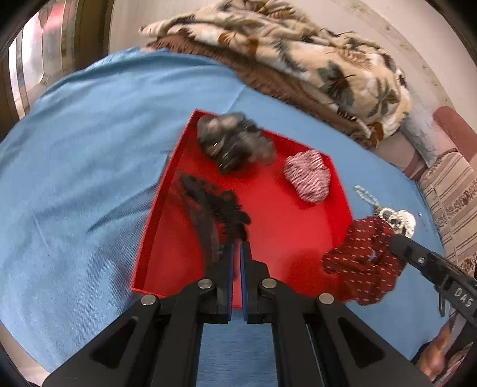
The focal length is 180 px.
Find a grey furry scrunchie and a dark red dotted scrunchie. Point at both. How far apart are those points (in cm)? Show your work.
Grey furry scrunchie: at (235, 143), depth ~ 18.9 cm
Dark red dotted scrunchie: at (364, 262), depth ~ 12.4 cm
Difference across the image ~ 15.9 cm
Depth difference = 18.9 - 12.4 = 6.5 cm
Total distance = sqrt(difference across the image**2 + depth difference**2) = sqrt(15.9**2 + 6.5**2) = 17.2 cm
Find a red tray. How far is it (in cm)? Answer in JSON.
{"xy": [283, 235], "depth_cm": 20.5}
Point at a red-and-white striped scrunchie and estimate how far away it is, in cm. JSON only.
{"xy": [309, 176], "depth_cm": 23.3}
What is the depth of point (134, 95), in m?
0.27
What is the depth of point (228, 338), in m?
0.12
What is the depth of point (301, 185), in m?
0.23
